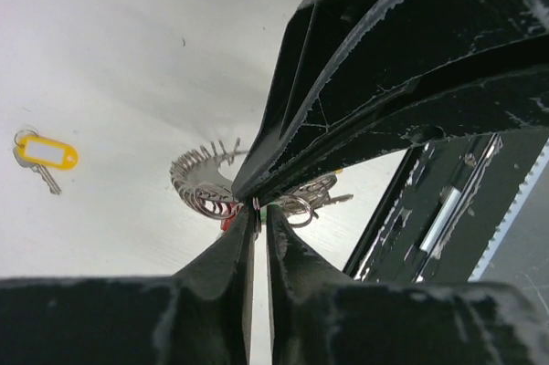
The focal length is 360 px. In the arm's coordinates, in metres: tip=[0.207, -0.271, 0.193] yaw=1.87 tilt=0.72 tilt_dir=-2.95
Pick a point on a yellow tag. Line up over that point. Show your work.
Yellow tag: at (43, 151)
Where the gripper would land: (244, 153)
Error right in the picture: about -0.172 m
Error up in the picture: about 0.008 m
Picture right, in the arm's axes = (cos(yaw), sin(yaw)) = (cos(1.87), sin(1.87)) = (-0.295, 0.956)
Picture up, in the arm's axes = (-sin(yaw), cos(yaw)) = (-0.956, -0.295)
Move = error right * picture right + error up * picture up = -0.172 * (-0.295, 0.956) + 0.008 * (-0.956, -0.295) = (0.043, -0.167) m
Target = tip + move = (0.207, -0.271) + (0.043, -0.167) = (0.250, -0.438) m
Length of the move = sqrt(0.043^2 + (-0.167)^2) = 0.172 m
Already lined up (within 0.02 m)? 0.172 >= 0.02, so no
